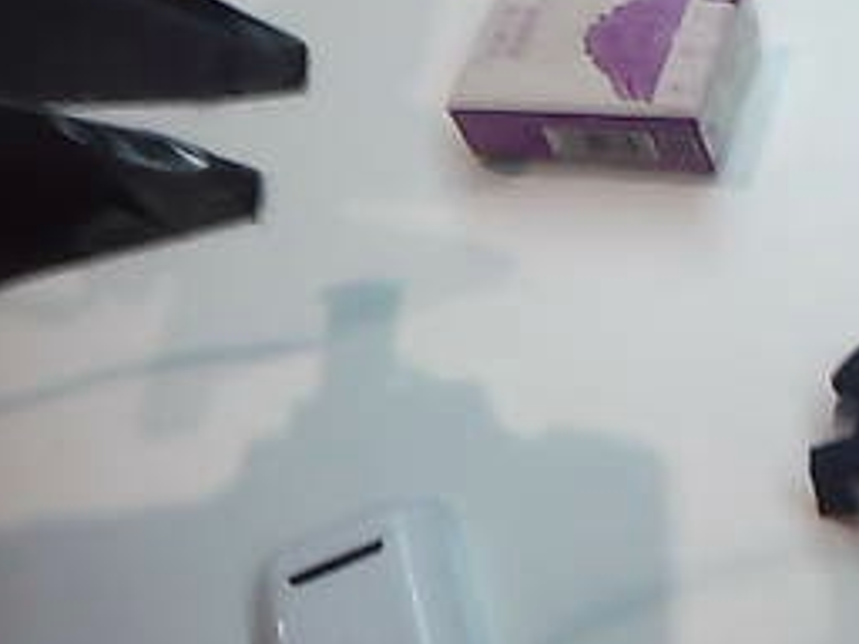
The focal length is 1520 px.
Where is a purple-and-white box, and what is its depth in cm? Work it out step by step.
Pixel: (595, 72)
Endpoints: (461, 71), (750, 77)
Size in the image = √((750 - 461)² + (77 - 71)²) = 289 px
Actual size ≈ 8.0 cm
Distance from the camera = focal length × actual size / size in the image = 1520 × 8.0 / 289 = 42.1 cm
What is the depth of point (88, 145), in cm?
25.3
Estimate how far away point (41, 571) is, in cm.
38.2
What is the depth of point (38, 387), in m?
0.423
